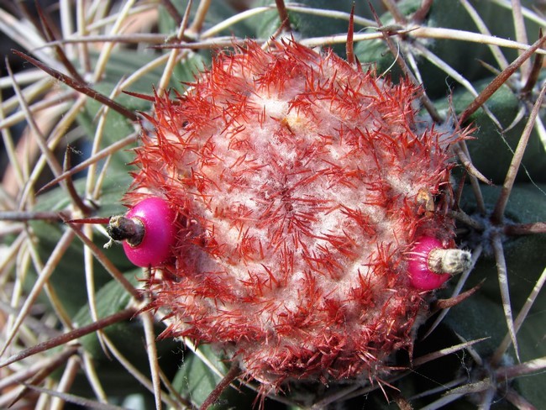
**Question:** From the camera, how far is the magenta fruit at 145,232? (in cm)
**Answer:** 15.4

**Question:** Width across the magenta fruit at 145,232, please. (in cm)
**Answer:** 1.3

